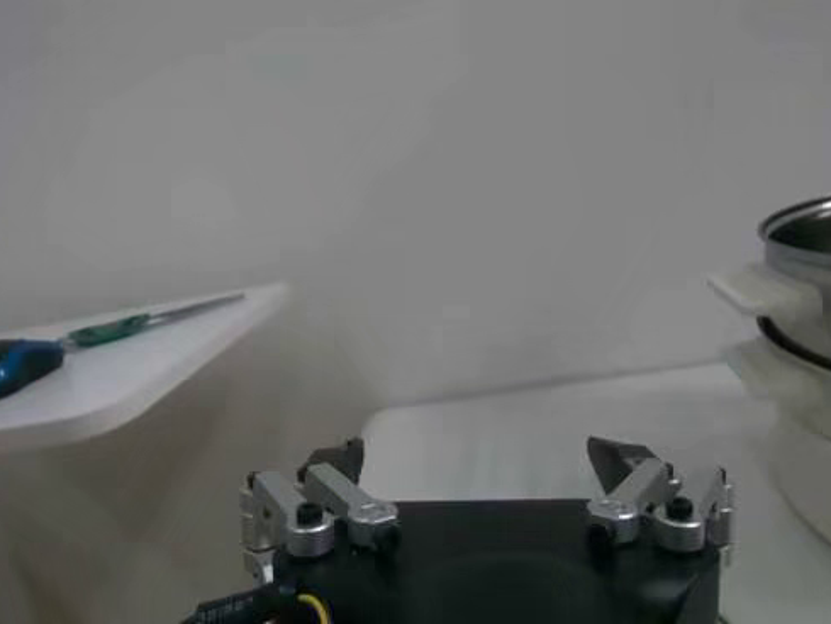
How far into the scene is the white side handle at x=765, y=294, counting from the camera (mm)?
358 millimetres
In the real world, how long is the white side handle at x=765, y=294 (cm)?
7.8 centimetres
